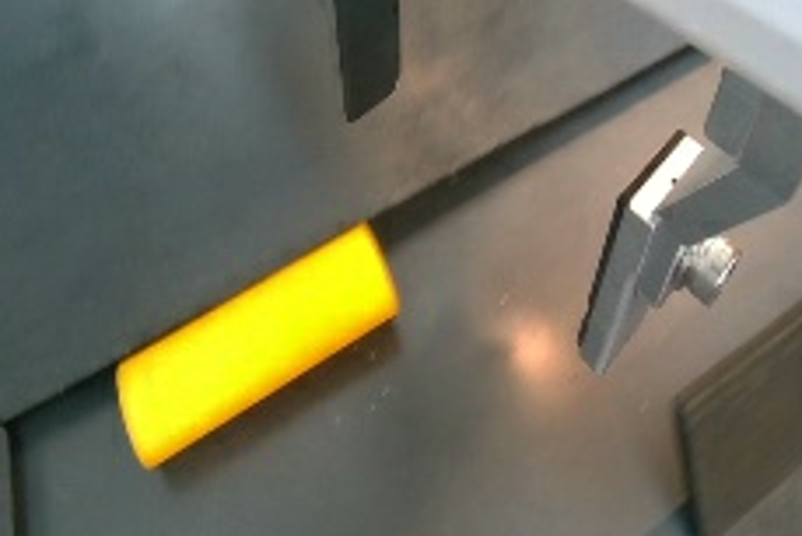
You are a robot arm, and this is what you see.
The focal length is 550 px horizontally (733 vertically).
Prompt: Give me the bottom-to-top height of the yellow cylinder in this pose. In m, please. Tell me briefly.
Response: It's 0.024m tall.

